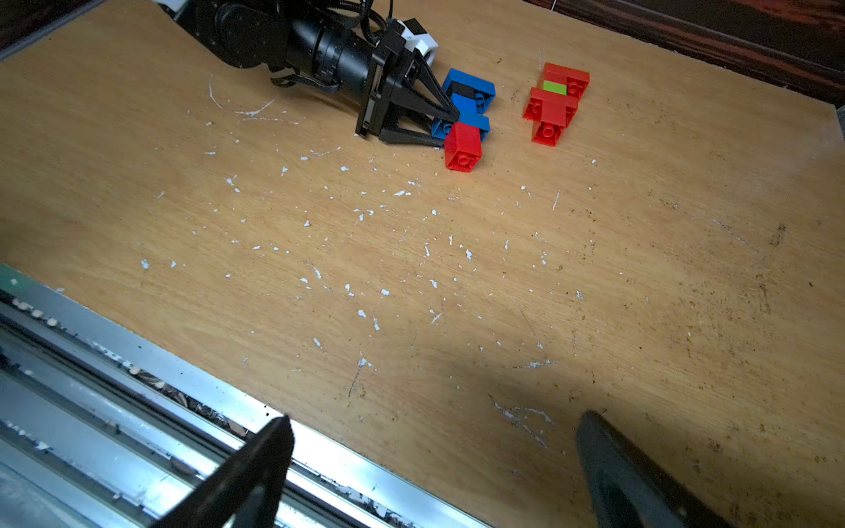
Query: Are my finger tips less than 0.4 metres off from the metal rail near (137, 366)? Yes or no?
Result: Yes.
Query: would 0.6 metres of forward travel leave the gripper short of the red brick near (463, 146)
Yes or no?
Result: No.
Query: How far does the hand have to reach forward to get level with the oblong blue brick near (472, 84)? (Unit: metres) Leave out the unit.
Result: 0.366
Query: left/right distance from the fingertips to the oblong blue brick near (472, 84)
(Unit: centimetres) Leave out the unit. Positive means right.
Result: +5.2
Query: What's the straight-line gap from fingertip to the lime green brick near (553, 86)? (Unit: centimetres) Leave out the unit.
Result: 43.1
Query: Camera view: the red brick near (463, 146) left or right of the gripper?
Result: right
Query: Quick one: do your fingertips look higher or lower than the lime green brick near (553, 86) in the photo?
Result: Lower.
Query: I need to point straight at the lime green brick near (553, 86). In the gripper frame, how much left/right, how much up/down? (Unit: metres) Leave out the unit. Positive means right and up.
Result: (+0.162, +0.106)
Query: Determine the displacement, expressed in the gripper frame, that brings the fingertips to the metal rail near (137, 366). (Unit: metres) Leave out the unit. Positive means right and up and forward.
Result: (-0.264, -0.110, +0.134)
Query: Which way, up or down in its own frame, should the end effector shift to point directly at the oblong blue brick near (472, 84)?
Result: up
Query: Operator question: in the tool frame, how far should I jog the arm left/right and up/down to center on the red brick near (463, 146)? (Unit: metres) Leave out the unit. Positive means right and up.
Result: (+0.038, +0.047)
